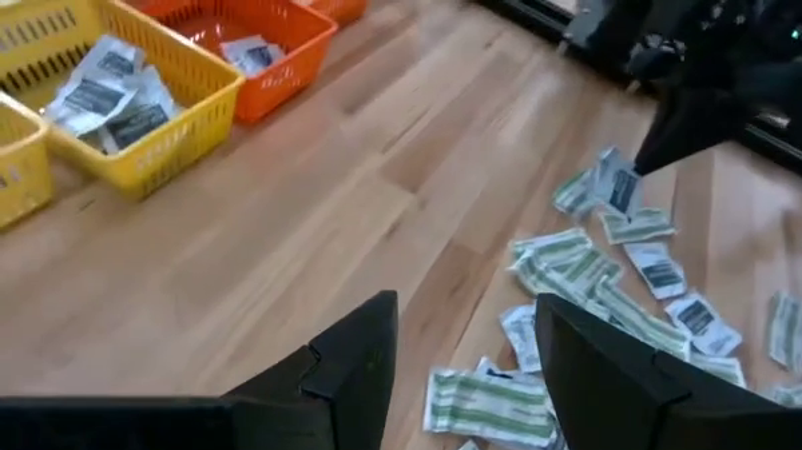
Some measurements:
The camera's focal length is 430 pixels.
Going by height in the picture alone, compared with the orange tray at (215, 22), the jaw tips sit lower.
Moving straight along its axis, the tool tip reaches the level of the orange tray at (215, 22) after 36 centimetres.
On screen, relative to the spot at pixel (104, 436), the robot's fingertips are higher.
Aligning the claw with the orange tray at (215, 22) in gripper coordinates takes 22 centimetres left and 12 centimetres up.
